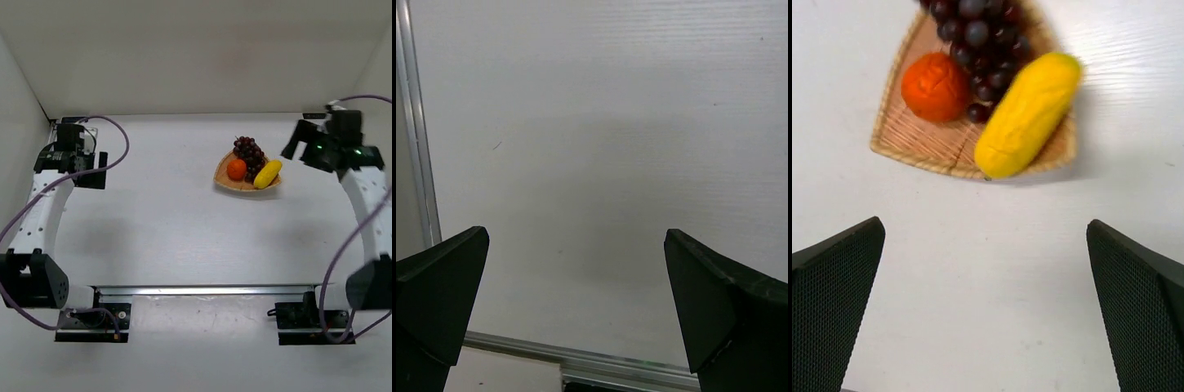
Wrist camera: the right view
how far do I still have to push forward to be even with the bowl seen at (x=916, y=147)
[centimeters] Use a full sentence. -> For the fingertips to be even with the bowl seen at (x=916, y=147), the arm must advance 20.2 cm.
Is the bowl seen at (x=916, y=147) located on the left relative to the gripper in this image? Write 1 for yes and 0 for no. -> 1
